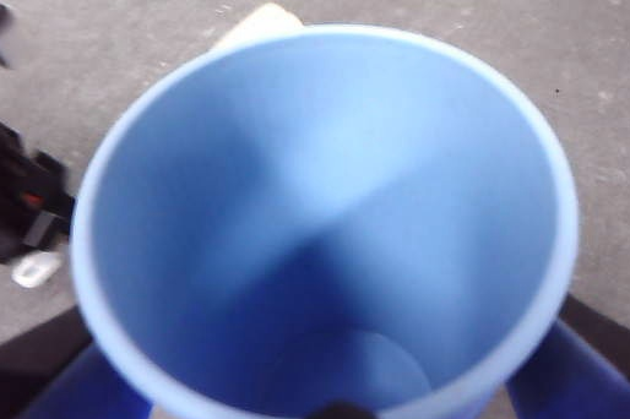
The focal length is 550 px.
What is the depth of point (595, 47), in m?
0.527
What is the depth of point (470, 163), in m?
0.106
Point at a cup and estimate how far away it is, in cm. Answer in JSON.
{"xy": [327, 215], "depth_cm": 13.7}
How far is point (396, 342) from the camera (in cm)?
8.7
